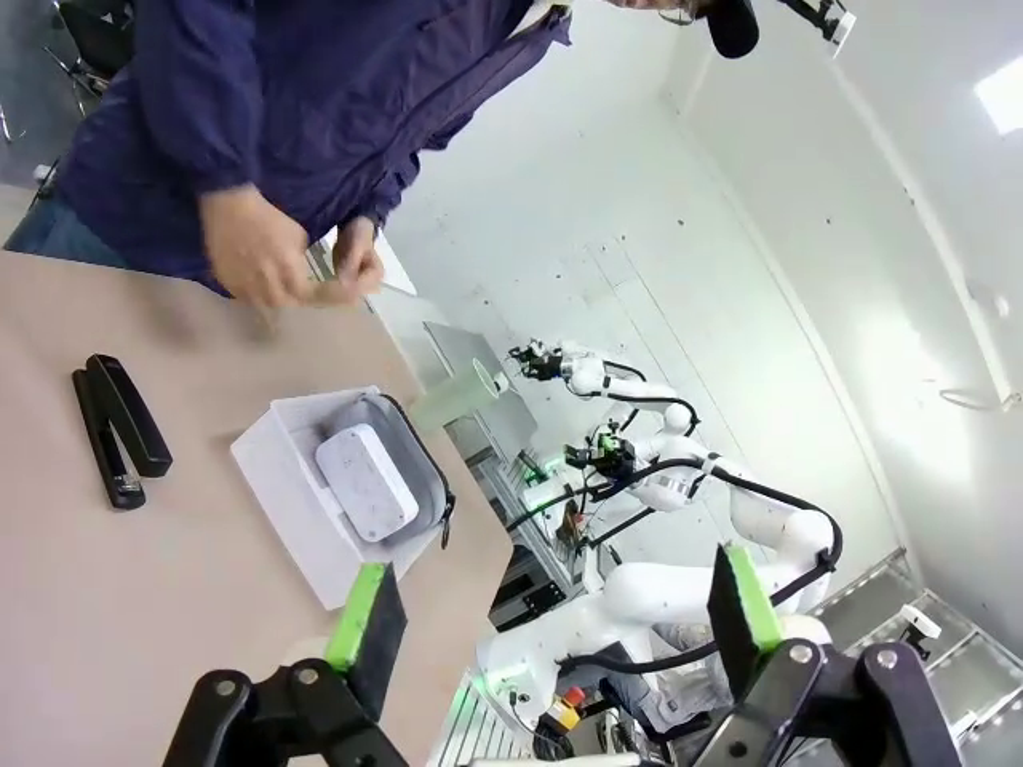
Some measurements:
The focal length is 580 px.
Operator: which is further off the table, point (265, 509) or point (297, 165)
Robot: point (297, 165)
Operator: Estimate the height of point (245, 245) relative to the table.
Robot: 14.1 centimeters
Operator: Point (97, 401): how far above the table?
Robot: 2.4 centimeters
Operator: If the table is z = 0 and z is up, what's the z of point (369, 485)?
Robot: 5.1 centimeters
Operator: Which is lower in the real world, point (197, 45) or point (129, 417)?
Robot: point (129, 417)
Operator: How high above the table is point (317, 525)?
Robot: 5.1 centimeters
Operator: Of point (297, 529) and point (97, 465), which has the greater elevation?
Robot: point (297, 529)
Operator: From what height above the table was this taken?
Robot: 34.6 centimeters
